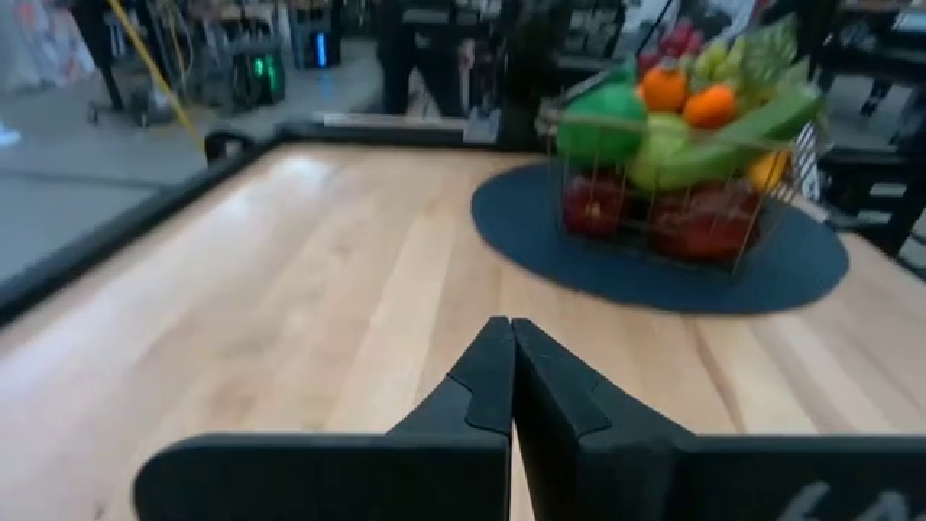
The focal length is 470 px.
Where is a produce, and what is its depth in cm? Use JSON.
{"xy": [589, 143], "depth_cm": 39.0}
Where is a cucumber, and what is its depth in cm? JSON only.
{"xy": [718, 157], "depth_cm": 37.0}
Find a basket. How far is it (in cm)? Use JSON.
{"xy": [696, 226], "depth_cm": 39.4}
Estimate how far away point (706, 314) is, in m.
0.360
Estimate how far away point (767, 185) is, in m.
0.400
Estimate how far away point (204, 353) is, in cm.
30.9
